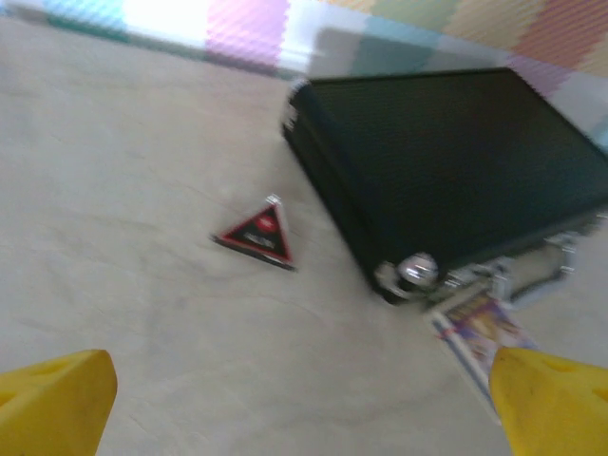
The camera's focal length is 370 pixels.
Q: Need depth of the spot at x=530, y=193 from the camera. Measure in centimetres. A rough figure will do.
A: 31
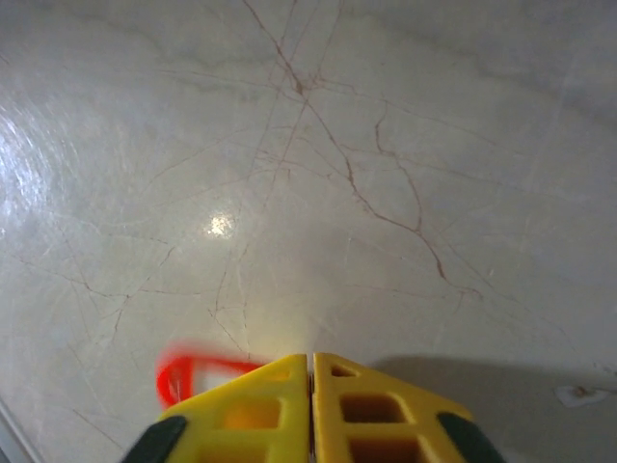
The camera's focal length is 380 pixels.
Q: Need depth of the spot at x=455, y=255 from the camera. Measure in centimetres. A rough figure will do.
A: 8
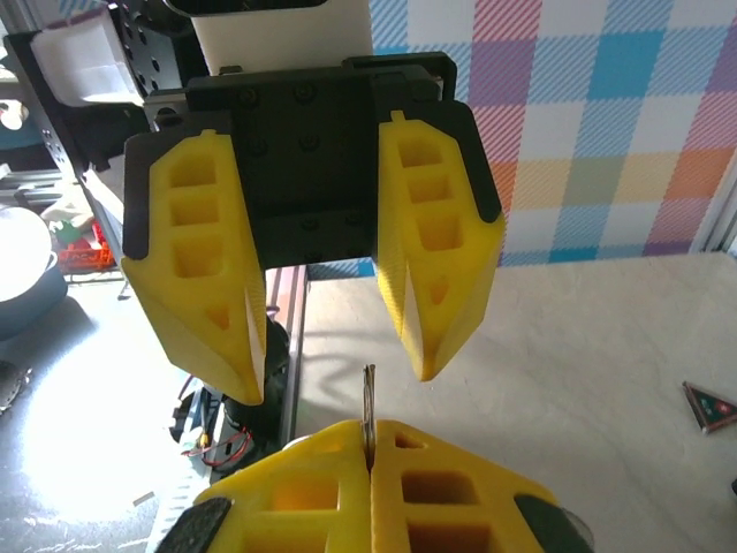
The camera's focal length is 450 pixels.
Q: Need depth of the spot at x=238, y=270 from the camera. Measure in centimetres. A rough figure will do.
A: 10
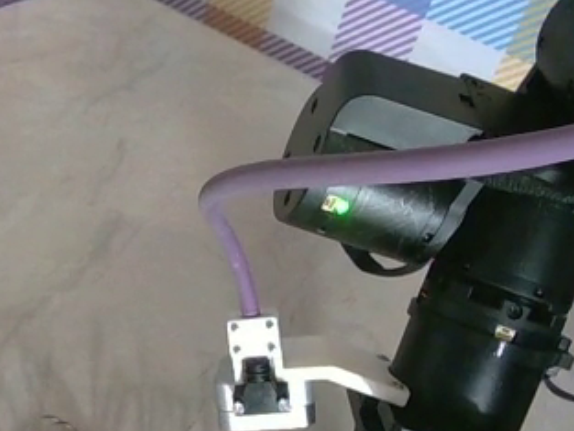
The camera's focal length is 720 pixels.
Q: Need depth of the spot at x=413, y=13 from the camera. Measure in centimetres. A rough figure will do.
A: 77
